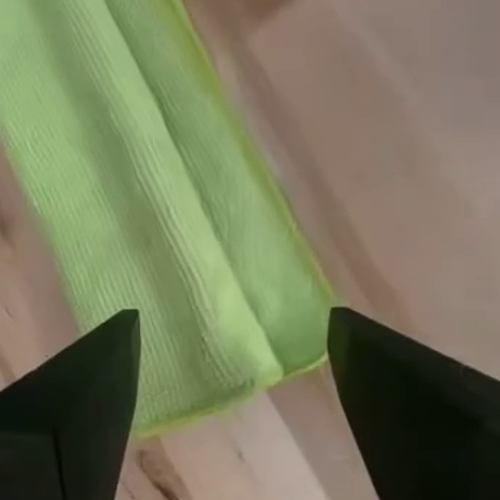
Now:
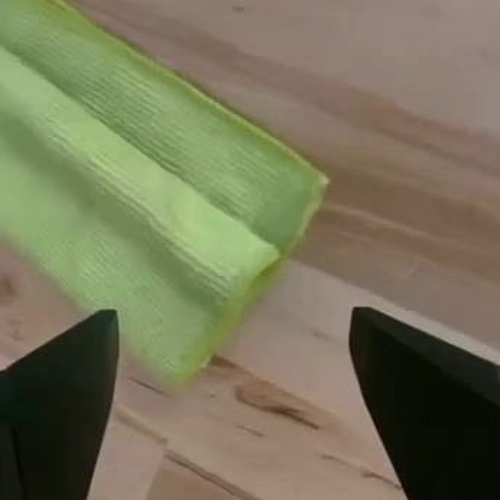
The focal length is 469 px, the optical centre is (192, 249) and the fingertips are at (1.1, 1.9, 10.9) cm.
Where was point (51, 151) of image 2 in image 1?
[135, 179]
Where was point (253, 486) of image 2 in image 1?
out of view
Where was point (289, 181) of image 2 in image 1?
[318, 318]
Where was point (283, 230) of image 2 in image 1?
[296, 358]
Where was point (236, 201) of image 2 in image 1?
[266, 310]
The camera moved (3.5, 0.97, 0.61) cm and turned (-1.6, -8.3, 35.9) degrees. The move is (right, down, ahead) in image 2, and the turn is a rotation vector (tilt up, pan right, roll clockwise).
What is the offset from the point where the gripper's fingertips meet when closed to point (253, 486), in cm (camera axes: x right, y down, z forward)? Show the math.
In image 1: out of view, so can't triangulate
Depth by eye ~ 17.1 cm
Right of the camera = (x - centre x) * depth / focal length = (253 - 192) * 17.1 / 469 = 2.2 cm
Down from the camera = (y - centre y) * depth / focal length = (486 - 249) * 17.1 / 469 = 8.6 cm
From the fingertips = (right, down, depth) - fingertips = (2.2, 8.6, 17.1) - (1.1, 1.9, 10.9) = (1.1, 6.7, 6.2) cm
Between the fingers? no
